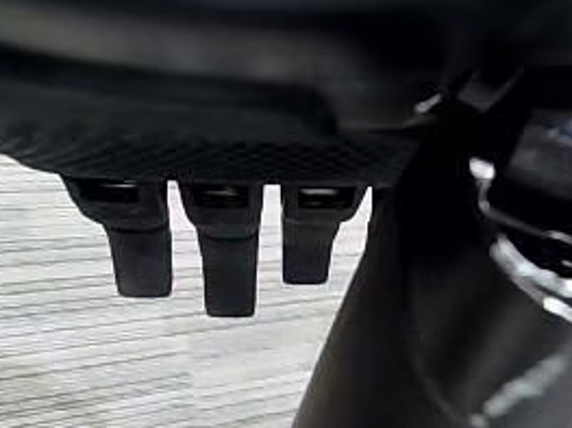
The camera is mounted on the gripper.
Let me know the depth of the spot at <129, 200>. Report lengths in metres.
Approximately 0.115 metres

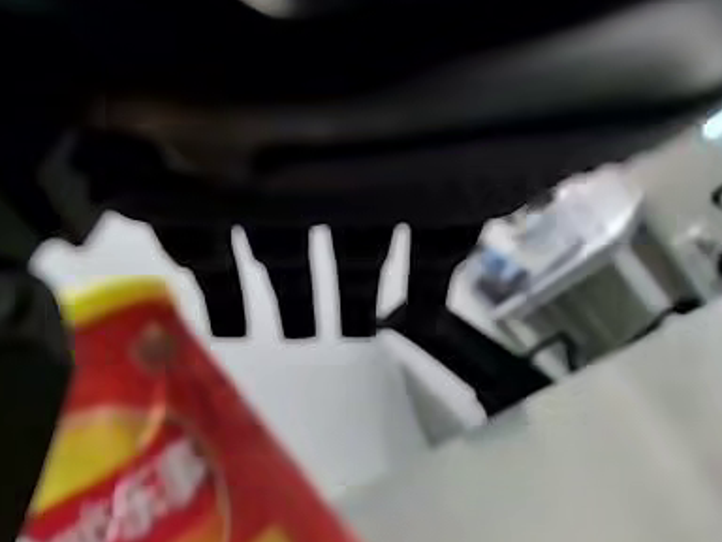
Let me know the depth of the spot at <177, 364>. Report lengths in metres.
Approximately 0.135 metres

